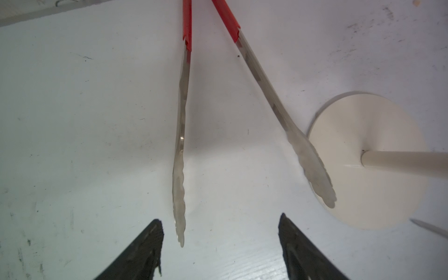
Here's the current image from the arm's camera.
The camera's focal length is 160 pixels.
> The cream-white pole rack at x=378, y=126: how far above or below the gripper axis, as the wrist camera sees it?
1.9 cm up
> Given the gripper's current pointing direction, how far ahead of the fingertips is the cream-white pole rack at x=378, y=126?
10.1 cm
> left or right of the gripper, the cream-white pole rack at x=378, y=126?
right
